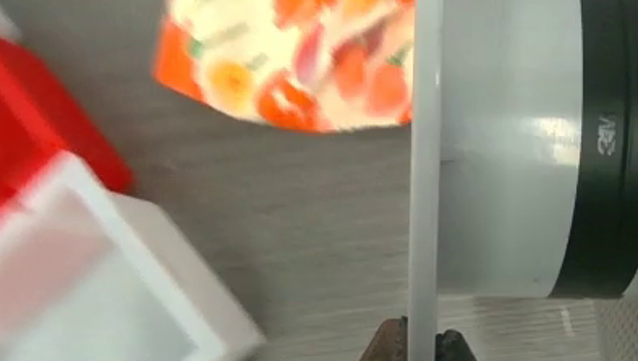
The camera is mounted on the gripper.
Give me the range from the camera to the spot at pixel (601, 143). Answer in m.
0.125 meters
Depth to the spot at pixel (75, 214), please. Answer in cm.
37.2 centimeters
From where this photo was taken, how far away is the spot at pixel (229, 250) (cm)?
40.3 centimeters
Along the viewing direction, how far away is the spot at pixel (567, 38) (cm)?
12.9 centimeters
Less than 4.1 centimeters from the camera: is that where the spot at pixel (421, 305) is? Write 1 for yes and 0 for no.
0
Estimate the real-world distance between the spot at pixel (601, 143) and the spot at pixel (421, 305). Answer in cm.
5.5 centimeters
